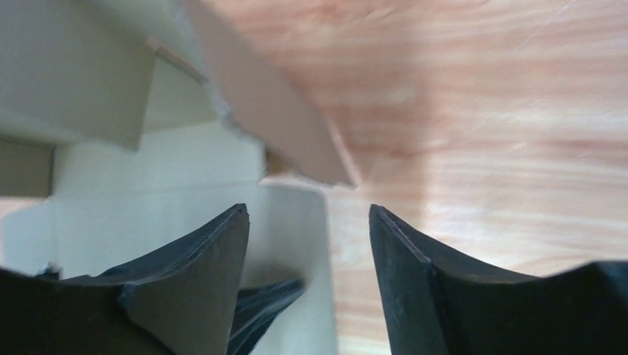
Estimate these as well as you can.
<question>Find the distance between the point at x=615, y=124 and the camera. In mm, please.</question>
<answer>The camera is 199 millimetres from the point at x=615, y=124.</answer>
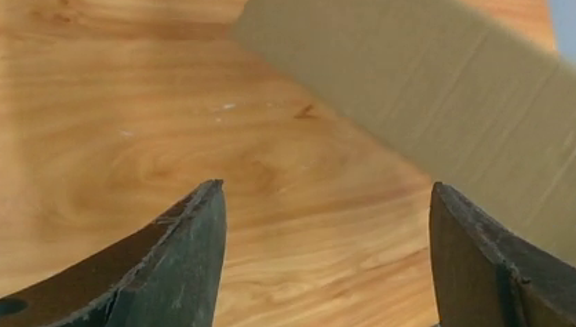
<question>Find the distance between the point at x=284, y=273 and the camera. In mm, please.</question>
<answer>The camera is 437 millimetres from the point at x=284, y=273.</answer>
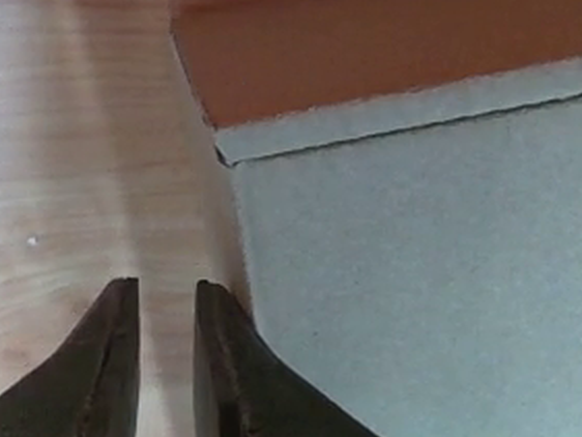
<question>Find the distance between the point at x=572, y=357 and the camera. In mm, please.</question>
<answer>The camera is 137 millimetres from the point at x=572, y=357.</answer>
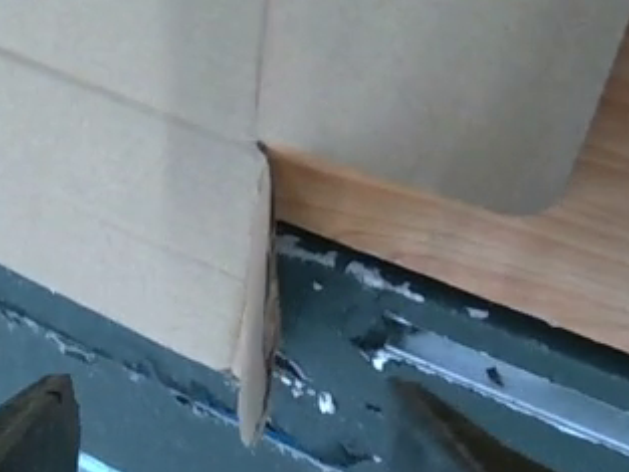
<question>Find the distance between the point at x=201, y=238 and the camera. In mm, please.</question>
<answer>The camera is 191 millimetres from the point at x=201, y=238.</answer>
